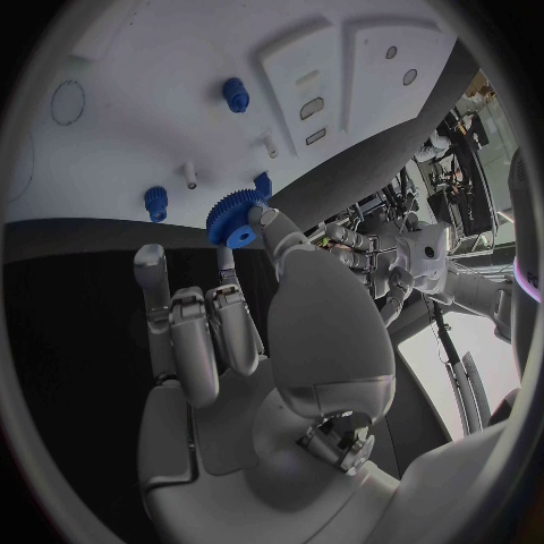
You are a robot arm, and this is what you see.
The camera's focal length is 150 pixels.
How far off is the point at column 222, row 122 from whoever took this picture (m)? ~0.093 m.
How far off is the point at column 211, row 170 from whoever took this picture (m)? ~0.133 m.
How far off is the point at column 322, row 146 from whoever took this picture (m)? ~0.162 m.
How far off is the point at column 134, row 211 from whoever took this picture (m)? ~0.115 m.
How far off is the point at column 141, row 231 from whoever took this picture (m)? ~0.149 m.
How far off is the point at column 195, row 202 from whoever took this picture (m)? ~0.163 m.
If I'm looking through this camera, how far away is the point at column 274, row 172 (m)? ~0.186 m.
